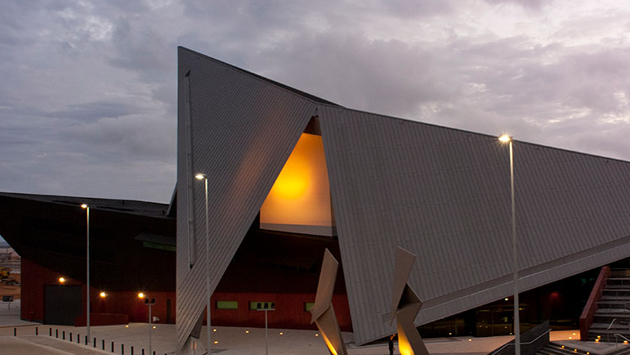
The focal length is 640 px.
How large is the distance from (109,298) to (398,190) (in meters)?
28.1

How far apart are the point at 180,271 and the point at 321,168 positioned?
11029 millimetres

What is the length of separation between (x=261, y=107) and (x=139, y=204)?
35397 millimetres

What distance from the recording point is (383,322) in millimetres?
28769

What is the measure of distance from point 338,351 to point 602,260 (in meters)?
14.7

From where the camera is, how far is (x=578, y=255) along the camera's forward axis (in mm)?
32339

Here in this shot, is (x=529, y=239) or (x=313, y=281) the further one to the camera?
(x=313, y=281)

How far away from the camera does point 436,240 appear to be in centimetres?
3205

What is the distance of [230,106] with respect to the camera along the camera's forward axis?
43.3 metres

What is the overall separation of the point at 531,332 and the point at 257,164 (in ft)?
58.2

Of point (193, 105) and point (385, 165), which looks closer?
point (385, 165)

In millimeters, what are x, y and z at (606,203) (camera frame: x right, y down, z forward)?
(16490, 1400, 34490)

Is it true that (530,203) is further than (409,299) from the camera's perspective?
Yes

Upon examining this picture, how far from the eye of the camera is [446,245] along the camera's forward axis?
105 feet

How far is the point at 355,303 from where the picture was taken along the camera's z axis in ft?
97.3

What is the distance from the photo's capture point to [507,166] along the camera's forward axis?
3453 centimetres

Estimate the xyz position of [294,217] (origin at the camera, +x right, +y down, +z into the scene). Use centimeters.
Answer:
(-128, 274, 4313)

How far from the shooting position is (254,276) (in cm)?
4468

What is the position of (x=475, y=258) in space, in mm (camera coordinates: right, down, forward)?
(8255, 4157, 31889)

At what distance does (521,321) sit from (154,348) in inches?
842

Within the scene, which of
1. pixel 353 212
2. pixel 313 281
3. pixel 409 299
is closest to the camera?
pixel 409 299

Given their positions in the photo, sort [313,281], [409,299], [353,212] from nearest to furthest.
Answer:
[409,299] < [353,212] < [313,281]

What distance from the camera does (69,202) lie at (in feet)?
198
